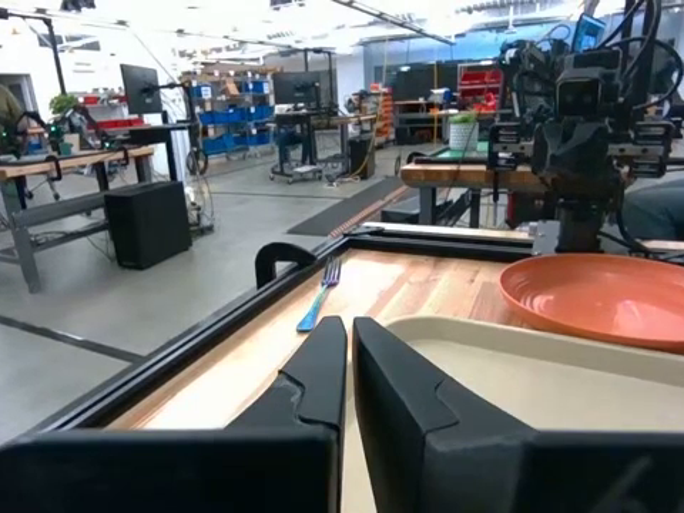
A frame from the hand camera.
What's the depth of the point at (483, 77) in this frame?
4976 mm

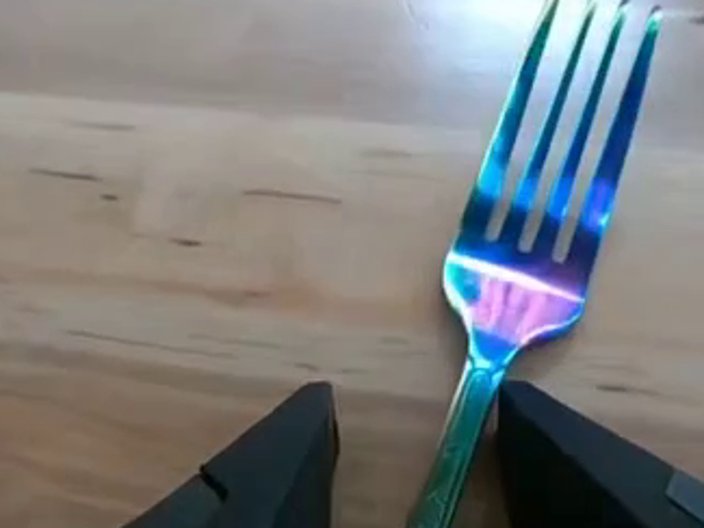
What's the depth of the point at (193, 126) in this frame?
144 mm

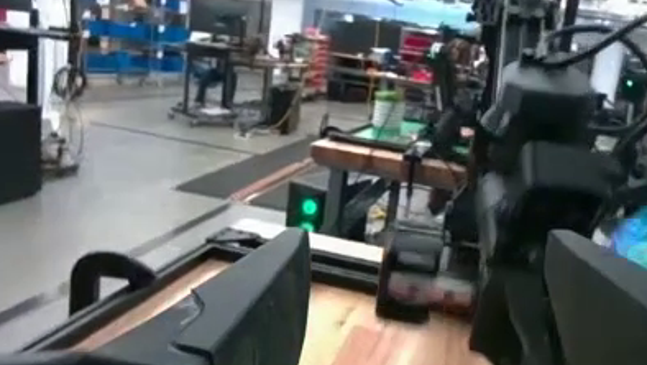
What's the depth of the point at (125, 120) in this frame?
5498 mm

